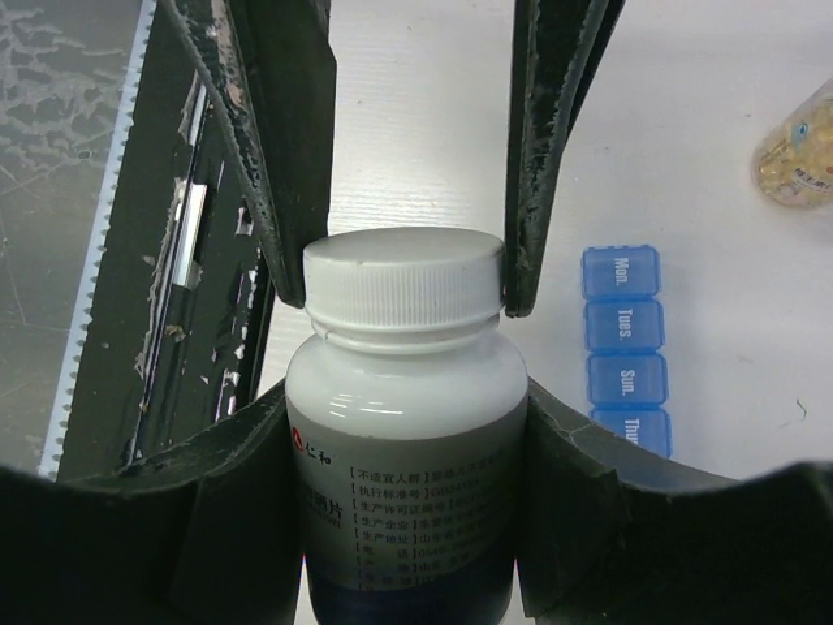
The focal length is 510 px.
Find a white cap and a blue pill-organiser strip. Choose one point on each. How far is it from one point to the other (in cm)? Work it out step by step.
White cap: pixel (388, 279), depth ≈ 8.2 cm
Blue pill-organiser strip: pixel (620, 276), depth ≈ 26.8 cm
Gap across the image ≈ 11.3 cm
Depth gap = 26.8 - 8.2 = 18.6 cm
Distance = √(gap across the image² + depth gap²) = √(11.3² + 18.6²) = 21.8 cm
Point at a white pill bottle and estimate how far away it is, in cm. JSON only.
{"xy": [406, 384], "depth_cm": 8.7}
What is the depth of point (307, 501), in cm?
9.8
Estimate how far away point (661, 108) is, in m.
0.300
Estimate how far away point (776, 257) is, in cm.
27.9
